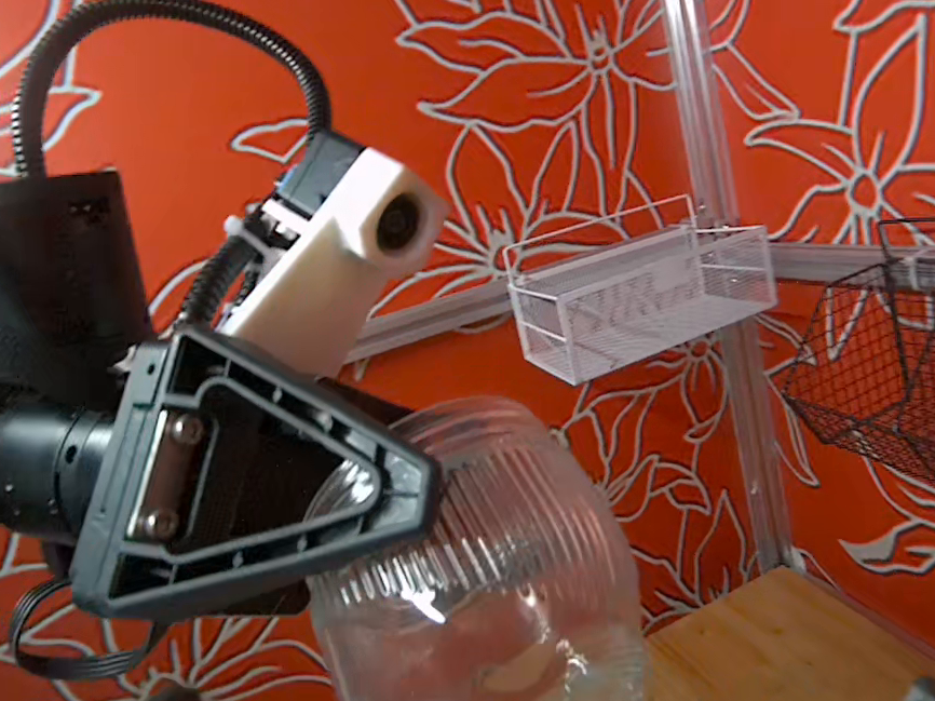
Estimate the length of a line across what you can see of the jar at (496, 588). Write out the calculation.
Actual size ≈ 7.8 cm
Endpoints: (341, 699), (609, 508)
Size in the image = √((609 − 341)² + (699 − 508)²) = 329 px
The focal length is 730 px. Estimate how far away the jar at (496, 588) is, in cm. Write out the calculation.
Distance = focal length × actual size ÷ size in the image = 730 × 7.8 ÷ 329 = 17.3 cm
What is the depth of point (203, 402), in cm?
18.3
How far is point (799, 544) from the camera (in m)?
0.961
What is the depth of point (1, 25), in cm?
62.8
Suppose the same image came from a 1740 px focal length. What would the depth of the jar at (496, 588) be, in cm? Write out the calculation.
Distance = focal length × actual size ÷ size in the image = 1740 × 7.8 ÷ 329 = 41.3 cm
